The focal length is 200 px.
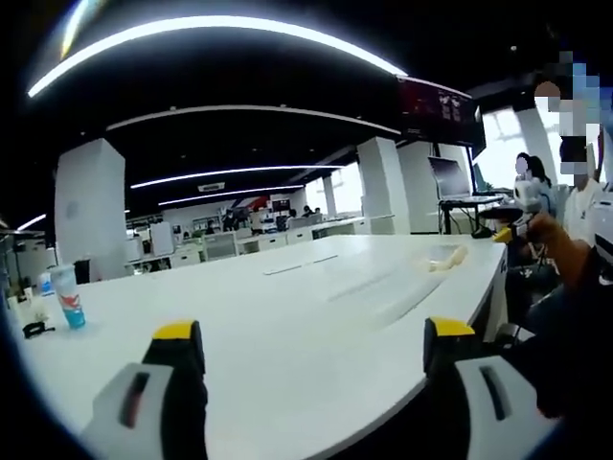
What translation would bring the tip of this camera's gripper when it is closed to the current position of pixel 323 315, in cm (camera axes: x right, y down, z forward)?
(2.2, 8.9, 18.4)

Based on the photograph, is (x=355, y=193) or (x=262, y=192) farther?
(x=262, y=192)

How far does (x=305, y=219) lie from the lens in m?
3.990

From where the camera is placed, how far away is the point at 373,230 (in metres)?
4.551

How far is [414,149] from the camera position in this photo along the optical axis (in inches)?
173.80

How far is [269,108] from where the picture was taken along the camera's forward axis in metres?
2.585

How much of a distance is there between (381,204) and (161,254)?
4.286 meters

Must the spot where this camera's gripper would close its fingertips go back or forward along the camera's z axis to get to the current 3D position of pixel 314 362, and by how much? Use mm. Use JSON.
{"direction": "forward", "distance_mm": 67}

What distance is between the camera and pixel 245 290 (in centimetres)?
49.1

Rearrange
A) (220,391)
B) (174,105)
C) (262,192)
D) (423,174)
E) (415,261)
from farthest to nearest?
(262,192)
(423,174)
(174,105)
(415,261)
(220,391)

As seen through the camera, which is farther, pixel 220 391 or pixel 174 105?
pixel 174 105

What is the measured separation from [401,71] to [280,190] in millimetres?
4836

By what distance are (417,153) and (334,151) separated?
2.217 metres

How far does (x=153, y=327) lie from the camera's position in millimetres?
271

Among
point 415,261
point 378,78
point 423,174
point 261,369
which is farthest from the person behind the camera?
point 423,174

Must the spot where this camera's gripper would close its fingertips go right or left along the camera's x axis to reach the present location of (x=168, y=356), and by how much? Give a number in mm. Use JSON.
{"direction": "left", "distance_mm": 59}

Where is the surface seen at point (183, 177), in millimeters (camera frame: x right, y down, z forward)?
(-3021, -1237, 3980)

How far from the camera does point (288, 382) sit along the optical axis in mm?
161

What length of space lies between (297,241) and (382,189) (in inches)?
102.84

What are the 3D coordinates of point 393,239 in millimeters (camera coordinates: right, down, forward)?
(396, 44, 920)

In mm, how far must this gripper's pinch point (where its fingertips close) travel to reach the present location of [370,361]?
123

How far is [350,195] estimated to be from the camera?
18.265ft

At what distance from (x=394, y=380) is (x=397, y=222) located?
4457 mm

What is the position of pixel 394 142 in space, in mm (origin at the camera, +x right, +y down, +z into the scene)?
(2126, -2244, 4516)

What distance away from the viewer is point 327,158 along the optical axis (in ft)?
17.992

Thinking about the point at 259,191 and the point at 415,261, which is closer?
the point at 415,261

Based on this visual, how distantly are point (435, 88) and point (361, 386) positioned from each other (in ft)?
4.083
